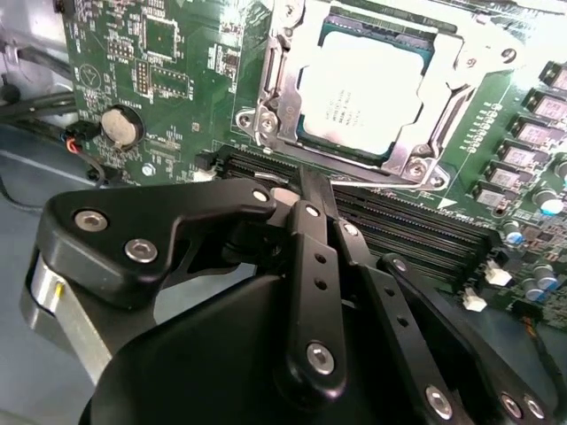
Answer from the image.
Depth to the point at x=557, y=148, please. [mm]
141
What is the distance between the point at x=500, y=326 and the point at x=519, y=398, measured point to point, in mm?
122
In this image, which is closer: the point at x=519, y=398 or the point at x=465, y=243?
point at x=519, y=398
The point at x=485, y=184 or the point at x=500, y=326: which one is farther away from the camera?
point at x=500, y=326
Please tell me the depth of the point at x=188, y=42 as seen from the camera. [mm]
156
